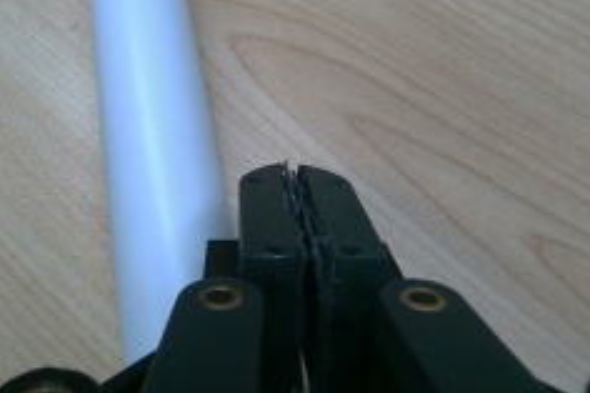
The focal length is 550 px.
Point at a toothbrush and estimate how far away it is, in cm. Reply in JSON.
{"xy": [146, 111], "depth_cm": 12.7}
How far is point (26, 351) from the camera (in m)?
0.119
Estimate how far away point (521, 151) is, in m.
0.131
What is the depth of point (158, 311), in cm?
9.2
